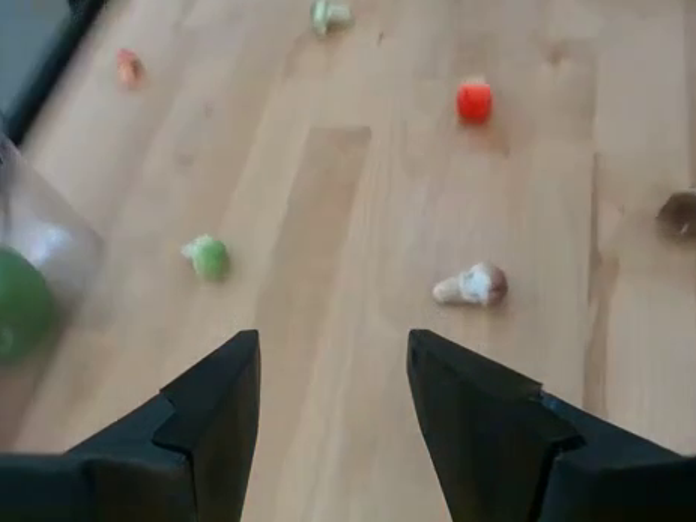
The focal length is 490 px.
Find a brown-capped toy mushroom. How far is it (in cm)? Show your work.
Position in the image: (692, 215)
Endpoints: (691, 188), (691, 238)
Span in pixels = 238 − 188 = 50 px
Physical span ≈ 2.5 cm
Depth = focal length × physical span ÷ span in pixels = 490 × 2.5 ÷ 50 = 24.5 cm
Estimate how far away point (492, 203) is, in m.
0.299
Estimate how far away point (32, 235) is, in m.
0.416
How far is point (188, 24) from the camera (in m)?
0.488
